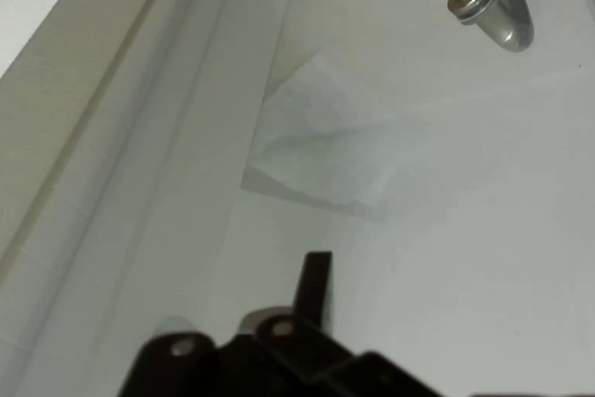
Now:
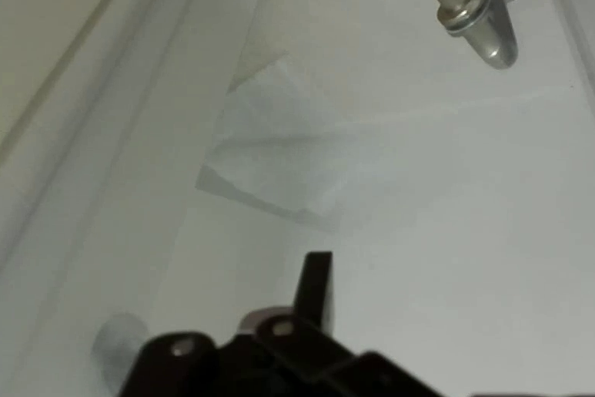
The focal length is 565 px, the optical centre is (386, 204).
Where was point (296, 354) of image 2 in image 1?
on the gripper
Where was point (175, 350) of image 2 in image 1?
on the gripper
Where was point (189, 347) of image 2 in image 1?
on the gripper
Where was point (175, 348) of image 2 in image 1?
on the gripper
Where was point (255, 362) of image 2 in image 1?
on the gripper
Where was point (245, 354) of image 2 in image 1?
on the gripper
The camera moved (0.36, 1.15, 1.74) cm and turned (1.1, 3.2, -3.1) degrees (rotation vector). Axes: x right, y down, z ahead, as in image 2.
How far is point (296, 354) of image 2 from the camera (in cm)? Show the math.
Same point in image 1: it moves with the camera, so can't triangulate
Estimated depth ≈ 10.6 cm
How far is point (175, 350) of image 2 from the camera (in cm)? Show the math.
Same point in image 1: it moves with the camera, so can't triangulate
Estimated depth ≈ 10.5 cm
